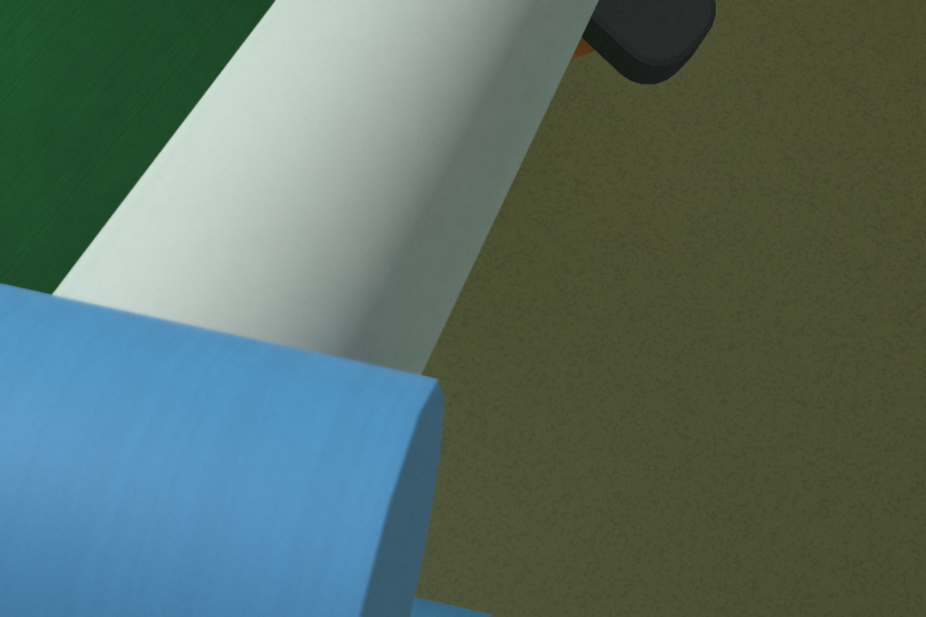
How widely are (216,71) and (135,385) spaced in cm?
53.4

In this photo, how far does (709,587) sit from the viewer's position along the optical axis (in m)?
0.74

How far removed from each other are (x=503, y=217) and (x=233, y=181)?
525mm

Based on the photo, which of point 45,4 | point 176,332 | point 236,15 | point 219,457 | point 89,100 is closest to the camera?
point 219,457

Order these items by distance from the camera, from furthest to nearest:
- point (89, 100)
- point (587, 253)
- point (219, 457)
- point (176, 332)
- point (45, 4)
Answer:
point (587, 253) > point (89, 100) > point (45, 4) > point (176, 332) > point (219, 457)

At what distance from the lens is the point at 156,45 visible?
69.9 cm

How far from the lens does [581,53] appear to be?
73.9 centimetres

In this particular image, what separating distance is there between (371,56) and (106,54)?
1.216 ft

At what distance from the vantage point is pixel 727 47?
0.84 metres

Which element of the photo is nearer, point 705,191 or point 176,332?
point 176,332

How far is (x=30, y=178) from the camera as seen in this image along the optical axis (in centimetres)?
66.8

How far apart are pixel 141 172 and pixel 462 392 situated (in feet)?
0.50

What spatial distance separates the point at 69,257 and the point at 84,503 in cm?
51.7

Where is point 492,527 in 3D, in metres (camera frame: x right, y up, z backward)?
(0.011, -0.084, -0.752)

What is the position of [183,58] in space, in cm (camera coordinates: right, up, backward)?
(-10.3, 9.2, -72.5)

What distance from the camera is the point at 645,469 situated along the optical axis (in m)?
0.76

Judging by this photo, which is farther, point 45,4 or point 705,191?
point 705,191

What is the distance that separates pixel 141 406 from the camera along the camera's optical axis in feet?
0.76

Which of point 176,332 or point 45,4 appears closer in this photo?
point 176,332

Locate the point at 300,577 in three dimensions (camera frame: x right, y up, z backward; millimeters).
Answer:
(-18, -30, -221)

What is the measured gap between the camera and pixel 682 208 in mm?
810

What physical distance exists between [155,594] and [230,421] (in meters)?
0.02

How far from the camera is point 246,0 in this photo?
74.7 cm
